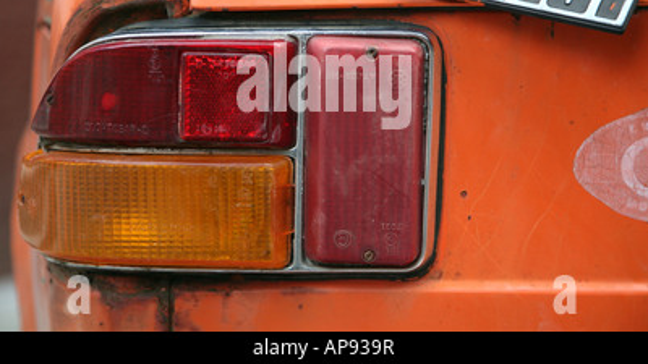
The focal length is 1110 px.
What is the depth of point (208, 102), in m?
0.674
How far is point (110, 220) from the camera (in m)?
0.683
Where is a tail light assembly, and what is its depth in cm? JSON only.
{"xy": [242, 151], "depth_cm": 68.0}
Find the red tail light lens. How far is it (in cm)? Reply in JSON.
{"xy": [169, 94], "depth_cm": 67.6}
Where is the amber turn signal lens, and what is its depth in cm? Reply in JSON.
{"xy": [157, 207], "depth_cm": 67.8}
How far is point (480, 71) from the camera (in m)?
0.687
